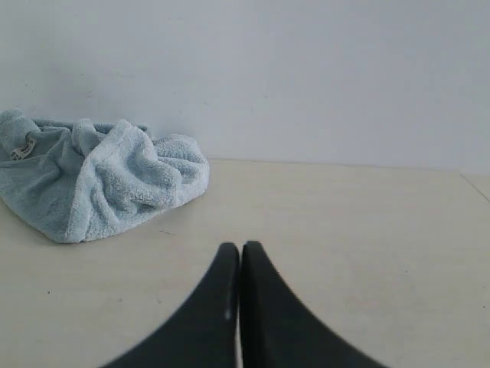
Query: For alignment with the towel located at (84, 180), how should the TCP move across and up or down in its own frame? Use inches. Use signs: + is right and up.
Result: (-7.2, -3.8)
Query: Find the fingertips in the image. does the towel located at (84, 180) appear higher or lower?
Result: higher
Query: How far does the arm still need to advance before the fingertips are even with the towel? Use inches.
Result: 12.4
